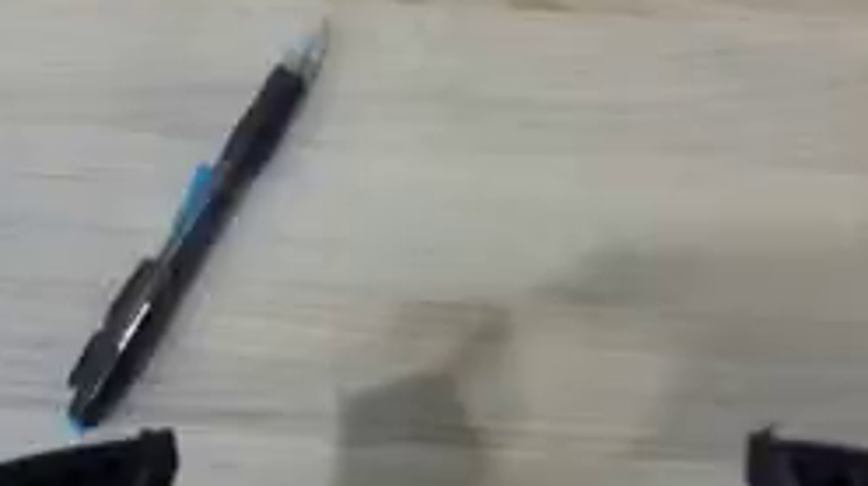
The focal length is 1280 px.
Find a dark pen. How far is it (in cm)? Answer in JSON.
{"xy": [159, 284], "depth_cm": 39.6}
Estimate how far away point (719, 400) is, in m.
0.395
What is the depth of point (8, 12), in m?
0.406
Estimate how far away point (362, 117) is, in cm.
40.1
